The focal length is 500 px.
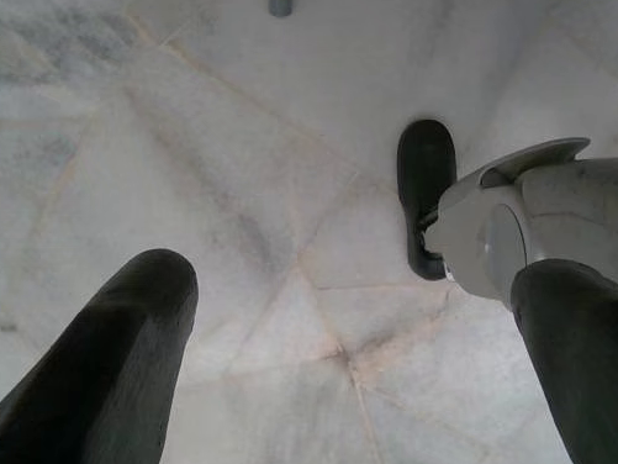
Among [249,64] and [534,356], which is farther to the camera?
[249,64]

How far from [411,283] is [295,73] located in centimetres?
28.4

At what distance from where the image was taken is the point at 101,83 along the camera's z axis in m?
0.59

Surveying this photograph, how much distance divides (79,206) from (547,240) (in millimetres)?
556

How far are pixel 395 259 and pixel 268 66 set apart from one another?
27.1cm

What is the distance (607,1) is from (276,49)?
0.37 meters

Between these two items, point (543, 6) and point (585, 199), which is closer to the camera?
point (585, 199)

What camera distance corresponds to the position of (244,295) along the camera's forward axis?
629 millimetres

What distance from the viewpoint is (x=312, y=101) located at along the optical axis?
58.4 cm

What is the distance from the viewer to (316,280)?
2.039 feet

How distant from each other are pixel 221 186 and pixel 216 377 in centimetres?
24.7

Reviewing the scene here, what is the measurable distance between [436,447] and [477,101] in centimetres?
44.3

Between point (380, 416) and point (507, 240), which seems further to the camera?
point (380, 416)

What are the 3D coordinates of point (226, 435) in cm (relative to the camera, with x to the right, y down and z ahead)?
(-11.1, 27.2, 66.5)

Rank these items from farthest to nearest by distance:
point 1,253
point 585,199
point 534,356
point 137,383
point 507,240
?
point 1,253 > point 507,240 > point 585,199 > point 534,356 > point 137,383

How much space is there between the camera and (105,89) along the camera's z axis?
592mm

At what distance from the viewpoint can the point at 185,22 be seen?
0.57 metres

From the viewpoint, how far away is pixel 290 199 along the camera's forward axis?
1.988 ft

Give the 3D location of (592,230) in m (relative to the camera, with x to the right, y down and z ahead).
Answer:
(0.110, -0.001, 0.191)

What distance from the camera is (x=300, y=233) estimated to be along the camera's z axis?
24.12 inches

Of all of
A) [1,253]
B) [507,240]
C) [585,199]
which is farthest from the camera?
[1,253]

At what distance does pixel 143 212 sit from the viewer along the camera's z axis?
617 millimetres

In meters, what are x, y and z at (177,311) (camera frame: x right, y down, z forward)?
(-0.023, 0.014, 0.089)
